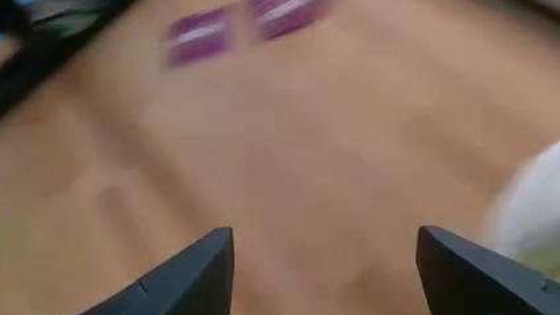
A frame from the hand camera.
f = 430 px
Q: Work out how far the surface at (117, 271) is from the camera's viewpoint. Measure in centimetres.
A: 39.9
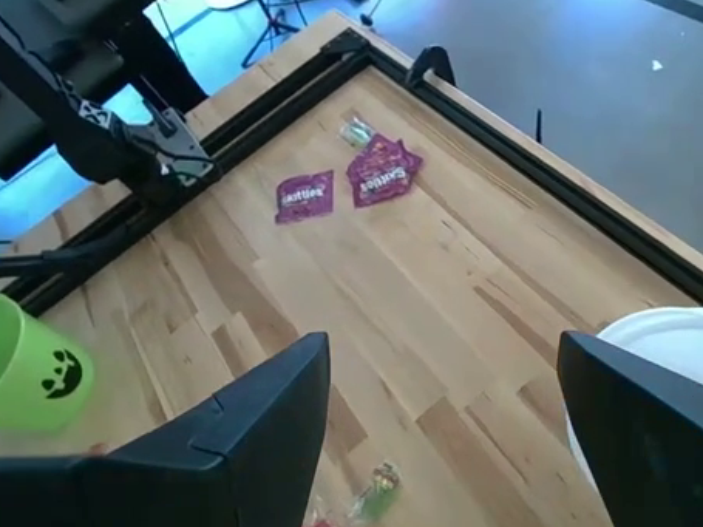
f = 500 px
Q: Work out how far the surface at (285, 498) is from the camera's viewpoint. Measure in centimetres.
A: 7.9
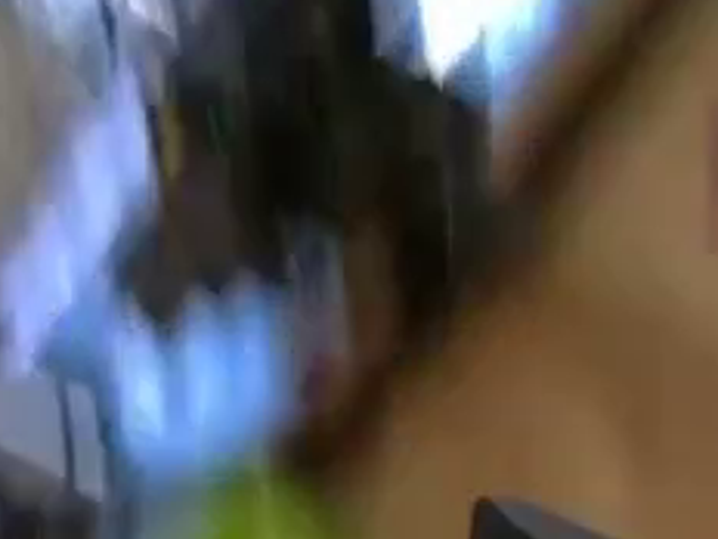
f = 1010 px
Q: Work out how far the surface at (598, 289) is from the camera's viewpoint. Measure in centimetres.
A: 57.5
